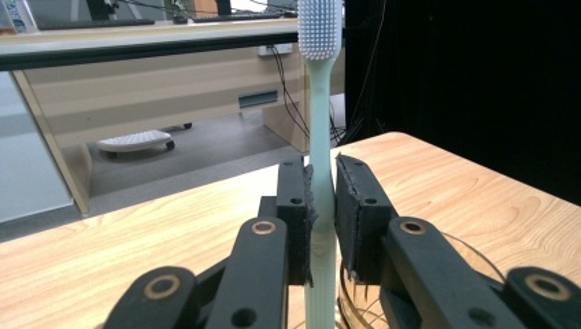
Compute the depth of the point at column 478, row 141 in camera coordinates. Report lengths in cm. 114.1 centimetres
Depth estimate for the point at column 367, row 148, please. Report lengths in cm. 49.1 centimetres
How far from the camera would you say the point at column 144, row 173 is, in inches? 65.5 inches
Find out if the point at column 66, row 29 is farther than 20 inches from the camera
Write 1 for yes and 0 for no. 1
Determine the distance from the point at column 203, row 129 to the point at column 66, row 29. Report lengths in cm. 104.9 centimetres
